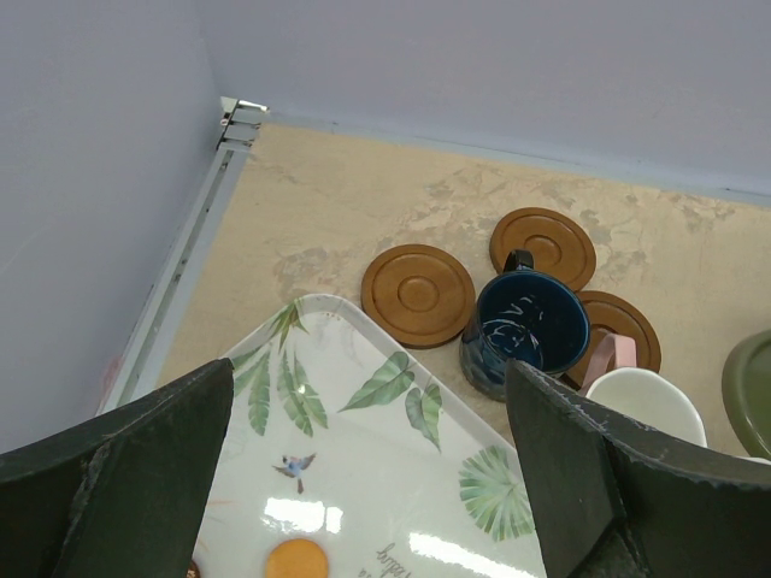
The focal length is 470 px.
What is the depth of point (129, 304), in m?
0.442
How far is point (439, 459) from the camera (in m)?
0.380
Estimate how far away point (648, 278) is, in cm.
49.0
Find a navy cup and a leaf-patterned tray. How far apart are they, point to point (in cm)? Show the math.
Navy cup: at (528, 318), depth ≈ 40.8 cm
Leaf-patterned tray: at (352, 454), depth ≈ 37.6 cm
Gap in the image plane ≈ 18.5 cm
Depth gap = 40.8 - 37.6 = 3.2 cm
Total distance = √(gap in the image plane² + depth gap²) = √(18.5² + 3.2²) = 18.8 cm
